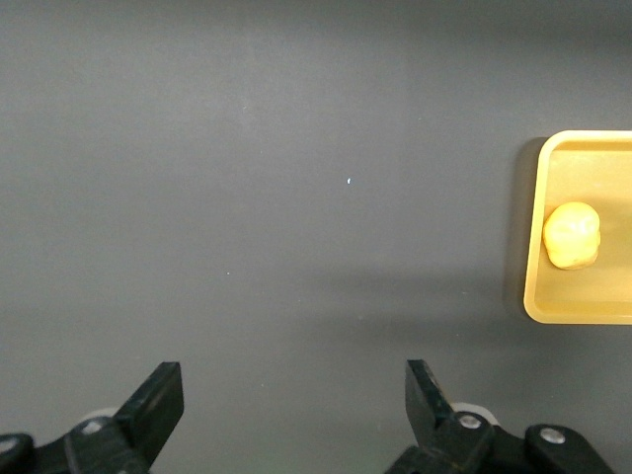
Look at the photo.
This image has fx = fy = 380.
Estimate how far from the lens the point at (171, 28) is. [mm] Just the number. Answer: 503
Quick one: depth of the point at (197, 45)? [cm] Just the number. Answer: 50.7
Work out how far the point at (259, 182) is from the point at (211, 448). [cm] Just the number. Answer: 43.2
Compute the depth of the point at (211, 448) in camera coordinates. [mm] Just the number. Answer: 611
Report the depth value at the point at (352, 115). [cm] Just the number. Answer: 51.9
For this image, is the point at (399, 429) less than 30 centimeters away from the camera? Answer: No.
